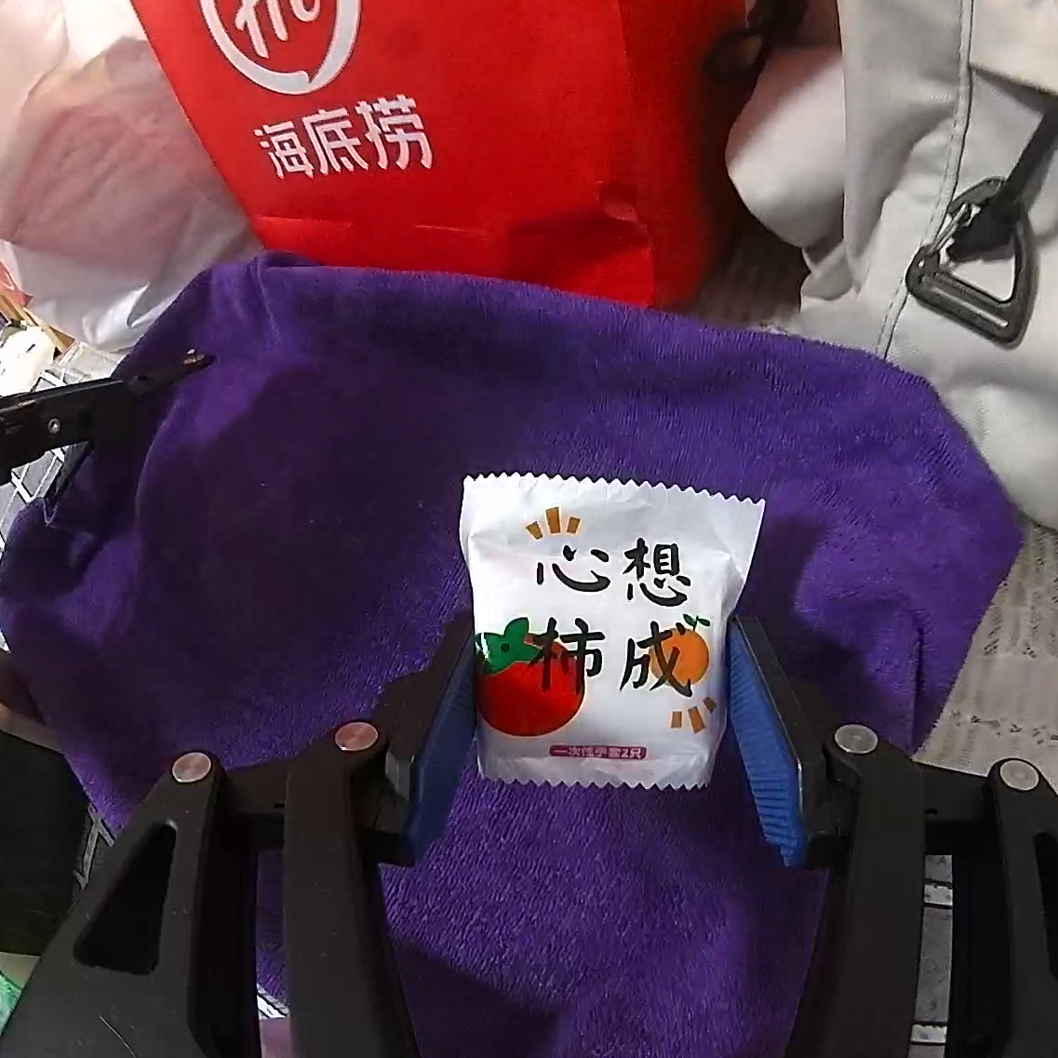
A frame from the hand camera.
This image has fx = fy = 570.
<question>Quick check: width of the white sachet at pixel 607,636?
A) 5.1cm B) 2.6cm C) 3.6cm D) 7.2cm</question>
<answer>A</answer>
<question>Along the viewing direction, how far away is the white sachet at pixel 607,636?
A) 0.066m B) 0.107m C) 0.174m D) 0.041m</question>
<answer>B</answer>
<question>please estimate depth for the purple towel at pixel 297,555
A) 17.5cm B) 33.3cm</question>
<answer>A</answer>
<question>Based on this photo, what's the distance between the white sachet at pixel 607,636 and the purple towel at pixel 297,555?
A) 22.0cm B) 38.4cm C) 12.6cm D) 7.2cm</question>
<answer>C</answer>
